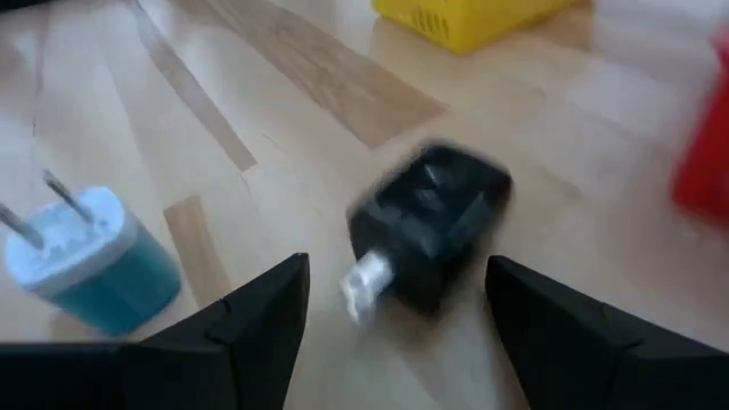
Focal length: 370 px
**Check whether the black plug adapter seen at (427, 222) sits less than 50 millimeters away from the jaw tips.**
yes

